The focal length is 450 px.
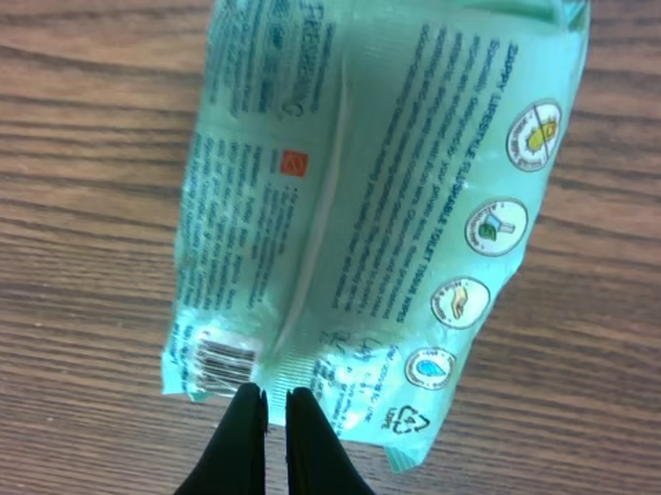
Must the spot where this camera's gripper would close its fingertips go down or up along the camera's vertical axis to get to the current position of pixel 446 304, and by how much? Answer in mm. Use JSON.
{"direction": "up", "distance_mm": 22}

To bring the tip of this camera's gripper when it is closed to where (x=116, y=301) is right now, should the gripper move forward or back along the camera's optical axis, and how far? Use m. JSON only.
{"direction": "forward", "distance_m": 0.036}

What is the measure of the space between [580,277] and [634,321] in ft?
0.065

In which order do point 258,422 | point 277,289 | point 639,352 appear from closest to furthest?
1. point 258,422
2. point 277,289
3. point 639,352

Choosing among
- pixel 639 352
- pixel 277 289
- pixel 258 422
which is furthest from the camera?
pixel 639 352

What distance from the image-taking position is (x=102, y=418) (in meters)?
0.145

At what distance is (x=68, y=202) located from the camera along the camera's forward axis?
4.75 inches

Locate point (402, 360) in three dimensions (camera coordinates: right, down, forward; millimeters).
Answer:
(16, 26, 104)

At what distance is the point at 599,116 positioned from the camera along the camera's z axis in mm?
110

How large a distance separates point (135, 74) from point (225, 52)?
39mm

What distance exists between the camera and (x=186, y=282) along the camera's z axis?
10.5 centimetres

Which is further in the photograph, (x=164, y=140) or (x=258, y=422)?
(x=164, y=140)

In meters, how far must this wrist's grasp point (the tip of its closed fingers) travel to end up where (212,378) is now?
0.028

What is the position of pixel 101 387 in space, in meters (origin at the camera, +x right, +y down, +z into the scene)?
(-0.076, 0.046, 0.141)

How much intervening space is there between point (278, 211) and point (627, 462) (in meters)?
0.131

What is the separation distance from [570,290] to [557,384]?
2.9 cm

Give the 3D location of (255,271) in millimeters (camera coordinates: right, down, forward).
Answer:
(-17, 5, 101)

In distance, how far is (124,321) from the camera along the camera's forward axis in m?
0.132

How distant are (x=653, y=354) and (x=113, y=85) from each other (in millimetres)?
161

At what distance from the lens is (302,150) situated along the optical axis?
9.0 centimetres

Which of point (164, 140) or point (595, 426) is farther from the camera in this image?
point (595, 426)

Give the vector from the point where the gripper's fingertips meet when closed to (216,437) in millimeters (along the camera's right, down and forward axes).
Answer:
(-9, -4, -25)

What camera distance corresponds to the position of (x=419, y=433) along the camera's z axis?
0.114 metres

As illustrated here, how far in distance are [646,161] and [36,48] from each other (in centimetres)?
15.4

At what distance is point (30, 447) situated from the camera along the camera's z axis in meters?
0.151

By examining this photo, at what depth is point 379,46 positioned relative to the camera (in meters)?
0.081
